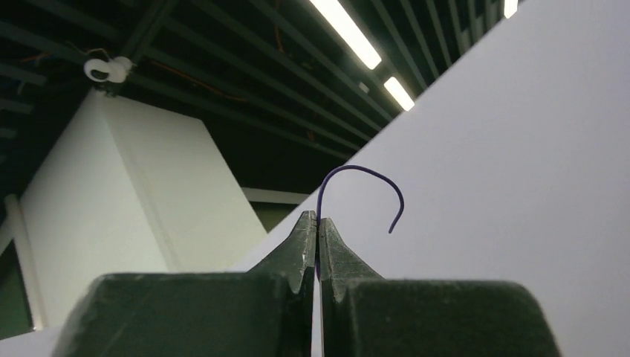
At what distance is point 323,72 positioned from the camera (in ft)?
7.453

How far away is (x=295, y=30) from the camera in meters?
1.762

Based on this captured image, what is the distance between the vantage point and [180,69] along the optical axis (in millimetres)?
1558

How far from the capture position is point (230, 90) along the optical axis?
1.852 metres

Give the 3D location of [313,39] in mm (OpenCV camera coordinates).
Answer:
(-46, -870, 1950)

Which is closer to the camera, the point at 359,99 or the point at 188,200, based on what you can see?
the point at 188,200

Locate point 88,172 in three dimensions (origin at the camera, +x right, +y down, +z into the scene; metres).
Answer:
(-0.940, -0.039, 1.282)

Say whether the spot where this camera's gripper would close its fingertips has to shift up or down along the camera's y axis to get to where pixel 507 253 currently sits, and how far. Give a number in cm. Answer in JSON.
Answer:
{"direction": "down", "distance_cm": 9.1}

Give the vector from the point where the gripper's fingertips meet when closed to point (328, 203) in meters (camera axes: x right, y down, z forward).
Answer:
(0.015, 0.024, 0.485)

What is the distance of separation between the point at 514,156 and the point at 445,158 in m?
0.101

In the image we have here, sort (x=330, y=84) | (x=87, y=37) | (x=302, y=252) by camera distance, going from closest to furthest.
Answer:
(x=302, y=252), (x=87, y=37), (x=330, y=84)

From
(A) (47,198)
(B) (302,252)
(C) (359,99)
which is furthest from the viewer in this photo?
(C) (359,99)

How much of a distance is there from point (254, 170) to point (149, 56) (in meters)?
1.344

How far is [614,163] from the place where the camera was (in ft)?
1.423

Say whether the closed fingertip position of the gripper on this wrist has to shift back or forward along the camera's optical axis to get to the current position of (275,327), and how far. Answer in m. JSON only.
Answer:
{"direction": "back", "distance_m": 0.114}

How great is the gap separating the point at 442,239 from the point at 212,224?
100.6 centimetres

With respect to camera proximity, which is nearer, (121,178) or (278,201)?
(121,178)

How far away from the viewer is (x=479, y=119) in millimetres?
521

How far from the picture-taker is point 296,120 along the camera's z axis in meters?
2.431

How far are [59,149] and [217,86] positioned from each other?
796 millimetres

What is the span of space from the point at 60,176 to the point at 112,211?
453 mm

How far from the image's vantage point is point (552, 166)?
1.532 ft

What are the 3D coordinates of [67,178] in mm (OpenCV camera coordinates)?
(-1081, -16, 1356)

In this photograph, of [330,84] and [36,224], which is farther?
[330,84]

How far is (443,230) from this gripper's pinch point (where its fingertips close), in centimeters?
43.5

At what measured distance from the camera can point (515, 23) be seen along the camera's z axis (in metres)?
0.509

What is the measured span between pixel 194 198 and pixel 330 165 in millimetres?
2197
